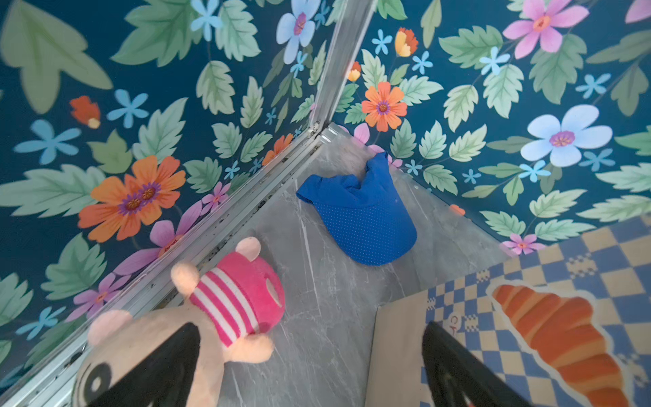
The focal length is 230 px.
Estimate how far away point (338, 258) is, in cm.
34.3
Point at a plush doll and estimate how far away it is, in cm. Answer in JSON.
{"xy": [239, 299], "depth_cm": 21.6}
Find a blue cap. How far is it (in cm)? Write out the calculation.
Position in the image: (367, 217)
Endpoints: (341, 175), (377, 265)
Apparent span = √((377 − 341)² + (265 − 175)²) = 97 px
True span ≈ 14.4 cm
Distance = focal length × true span / apparent span = 230 × 14.4 / 97 = 34.1 cm
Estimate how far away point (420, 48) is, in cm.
36.2
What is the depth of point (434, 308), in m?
0.225
